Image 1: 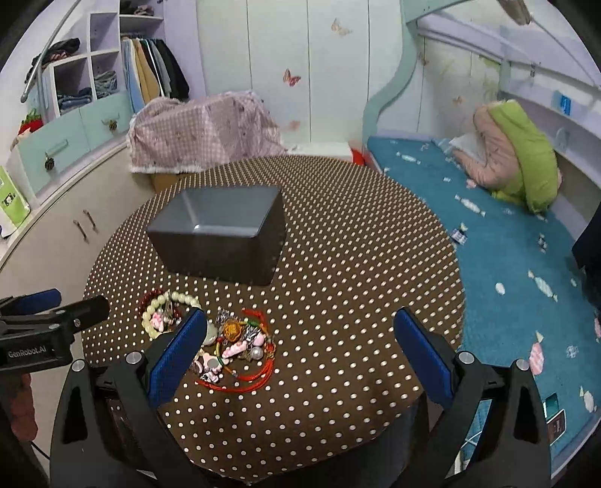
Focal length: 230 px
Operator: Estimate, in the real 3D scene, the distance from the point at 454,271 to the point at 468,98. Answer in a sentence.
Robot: The point at 468,98 lies at a distance from the point at 454,271 of about 1.787 m.
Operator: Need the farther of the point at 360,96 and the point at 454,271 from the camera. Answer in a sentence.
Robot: Comparing how far the point at 360,96 and the point at 454,271 are from the camera, the farther is the point at 360,96.
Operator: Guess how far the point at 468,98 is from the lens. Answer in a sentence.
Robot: In this image, the depth of the point at 468,98 is roughly 1.115 m.
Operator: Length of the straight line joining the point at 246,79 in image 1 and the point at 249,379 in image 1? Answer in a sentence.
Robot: In the real scene, the point at 246,79 in image 1 and the point at 249,379 in image 1 are separated by 1.682 m, point to point.
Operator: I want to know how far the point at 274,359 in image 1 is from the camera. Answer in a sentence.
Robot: The point at 274,359 in image 1 lies at roughly 0.176 m from the camera.
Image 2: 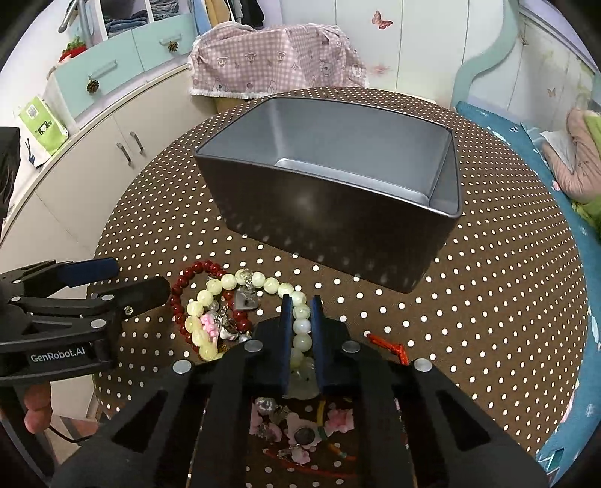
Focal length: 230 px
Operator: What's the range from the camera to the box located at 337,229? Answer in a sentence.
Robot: Looking through the camera, the box located at 337,229 is about 0.112 m away.
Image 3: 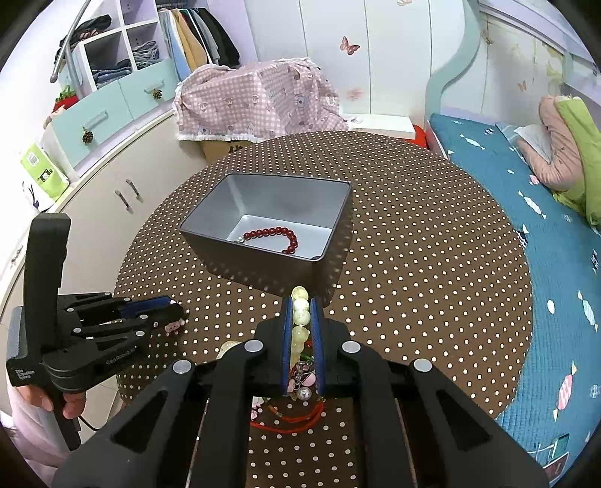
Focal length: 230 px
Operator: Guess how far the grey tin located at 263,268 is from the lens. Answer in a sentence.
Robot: The camera sees the grey tin located at 263,268 at a depth of 0.181 m.
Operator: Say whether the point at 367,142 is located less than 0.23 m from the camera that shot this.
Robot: No
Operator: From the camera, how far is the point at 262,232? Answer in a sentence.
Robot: In camera coordinates, the point at 262,232 has a depth of 0.265 m.
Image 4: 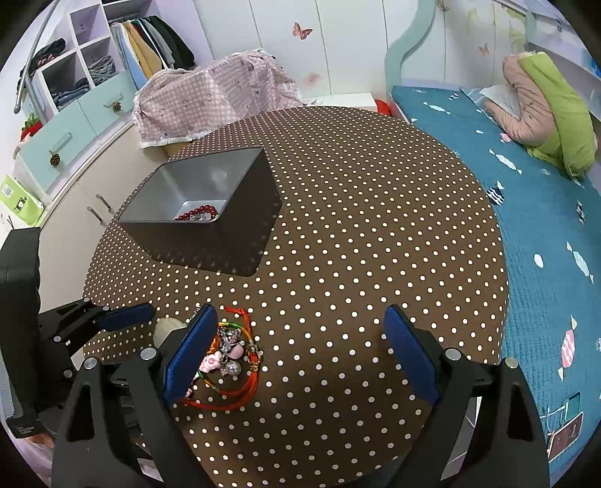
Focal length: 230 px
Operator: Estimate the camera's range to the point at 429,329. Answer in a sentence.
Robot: The point at 429,329 is at a depth of 0.133 m.
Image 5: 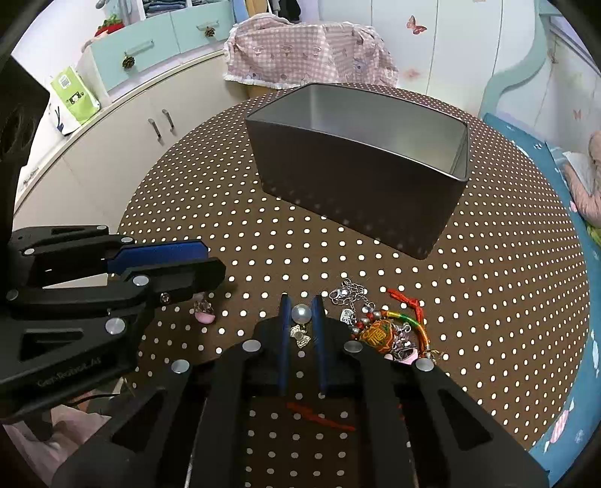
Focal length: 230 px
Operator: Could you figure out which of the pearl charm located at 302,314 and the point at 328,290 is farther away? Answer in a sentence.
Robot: Of the pearl charm located at 302,314 and the point at 328,290, the more distant from the viewpoint is the point at 328,290.
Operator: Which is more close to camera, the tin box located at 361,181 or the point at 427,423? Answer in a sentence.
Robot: Out of the tin box located at 361,181 and the point at 427,423, closest to the camera is the point at 427,423.
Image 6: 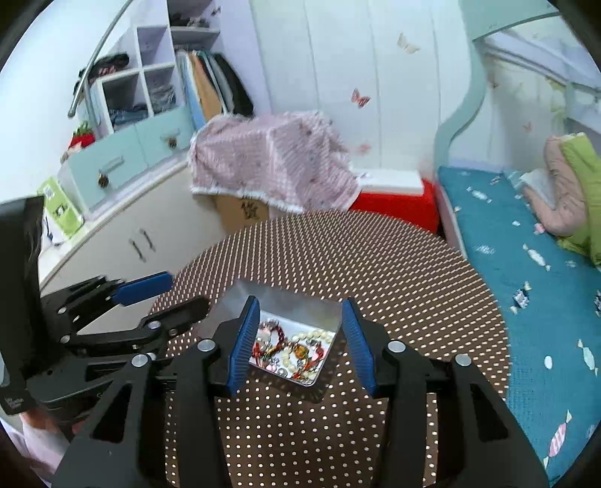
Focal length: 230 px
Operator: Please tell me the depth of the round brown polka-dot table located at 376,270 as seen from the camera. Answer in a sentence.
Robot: The camera depth at the round brown polka-dot table located at 376,270 is 0.343 m.
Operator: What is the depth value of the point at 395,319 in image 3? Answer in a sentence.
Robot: Along the camera's viewing axis, the point at 395,319 in image 3 is 0.178 m out.
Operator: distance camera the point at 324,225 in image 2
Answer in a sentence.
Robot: Looking through the camera, the point at 324,225 in image 2 is about 0.115 m away.
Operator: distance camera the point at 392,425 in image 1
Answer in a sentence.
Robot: The z-distance from the camera to the point at 392,425 in image 1 is 0.126 m.
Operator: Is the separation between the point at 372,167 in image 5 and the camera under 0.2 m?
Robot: Yes
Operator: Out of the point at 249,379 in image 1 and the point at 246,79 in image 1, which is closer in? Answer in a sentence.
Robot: In the comparison between the point at 249,379 in image 1 and the point at 246,79 in image 1, the closer to the camera is the point at 249,379 in image 1.
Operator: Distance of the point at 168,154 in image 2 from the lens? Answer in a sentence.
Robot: The camera is separated from the point at 168,154 in image 2 by 0.269 m.
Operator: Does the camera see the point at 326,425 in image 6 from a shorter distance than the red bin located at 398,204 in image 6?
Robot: Yes
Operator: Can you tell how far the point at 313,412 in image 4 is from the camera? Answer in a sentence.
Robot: The picture puts the point at 313,412 in image 4 at a depth of 0.118 m.
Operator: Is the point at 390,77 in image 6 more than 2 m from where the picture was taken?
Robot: No
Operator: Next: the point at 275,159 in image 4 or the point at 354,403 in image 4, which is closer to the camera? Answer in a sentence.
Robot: Depth-wise, of the point at 275,159 in image 4 and the point at 354,403 in image 4, the nearer is the point at 354,403 in image 4.
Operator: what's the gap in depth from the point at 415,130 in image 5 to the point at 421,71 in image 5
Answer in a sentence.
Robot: With the point at 415,130 in image 5 set to zero depth, the point at 421,71 in image 5 sits at 0.828 m.
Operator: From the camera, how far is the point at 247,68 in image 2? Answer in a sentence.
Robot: Seen from the camera, the point at 247,68 in image 2 lies at a depth of 0.728 m.
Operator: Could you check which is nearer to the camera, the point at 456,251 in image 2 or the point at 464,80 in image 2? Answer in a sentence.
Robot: The nearer to the camera, of the point at 456,251 in image 2 and the point at 464,80 in image 2, is the point at 456,251 in image 2.
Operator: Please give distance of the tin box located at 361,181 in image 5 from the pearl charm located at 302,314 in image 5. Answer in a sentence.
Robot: The direct distance between the tin box located at 361,181 in image 5 and the pearl charm located at 302,314 in image 5 works out to 0.078 m.
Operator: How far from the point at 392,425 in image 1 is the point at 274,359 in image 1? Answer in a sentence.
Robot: In the real scene, the point at 274,359 in image 1 and the point at 392,425 in image 1 are separated by 0.113 m, point to point.
